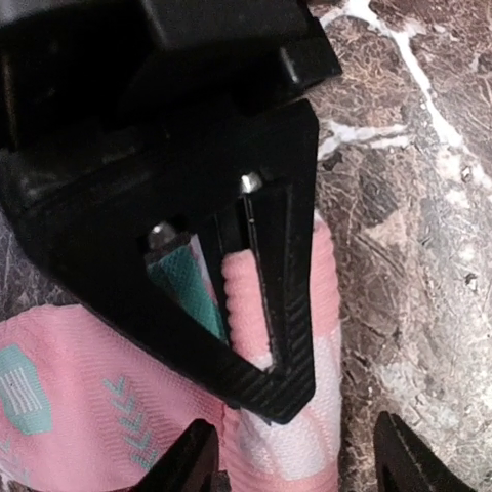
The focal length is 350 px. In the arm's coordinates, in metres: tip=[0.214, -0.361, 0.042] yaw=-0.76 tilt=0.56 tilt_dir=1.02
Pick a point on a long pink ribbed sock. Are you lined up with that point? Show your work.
Long pink ribbed sock: pixel (75, 410)
Spot straight below the gripper: (297, 434)
Offset right in the picture ≈ -0.098 m
Offset up in the picture ≈ -0.010 m, after correcting for the viewing angle (in raw pixels, the point is above the landing spot)
Picture right, in the arm's axes = (cos(yaw), sin(yaw)) = (cos(-0.76), sin(-0.76)) = (0.725, -0.689)
Picture up, in the arm's axes = (-sin(yaw), cos(yaw)) = (0.689, 0.725)
Move = offset right × picture right + offset up × picture up = -0.098 × (0.725, -0.689) + (-0.010) × (0.689, 0.725) = (-0.078, 0.060) m
New position = tip + move = (0.214, -0.361) + (-0.078, 0.060) = (0.136, -0.301) m
Length of the move = √((-0.078)² + 0.060²) = 0.098 m
Lined up (within 0.02 m)? 0.098 ≥ 0.02, so no
